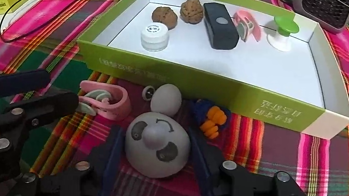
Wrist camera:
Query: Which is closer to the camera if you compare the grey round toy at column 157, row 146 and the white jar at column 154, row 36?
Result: The grey round toy.
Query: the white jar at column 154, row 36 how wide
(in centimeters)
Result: About 2.6 cm.
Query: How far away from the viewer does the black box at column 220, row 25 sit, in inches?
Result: About 6.6 in.
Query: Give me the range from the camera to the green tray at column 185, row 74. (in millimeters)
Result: About 121 mm.
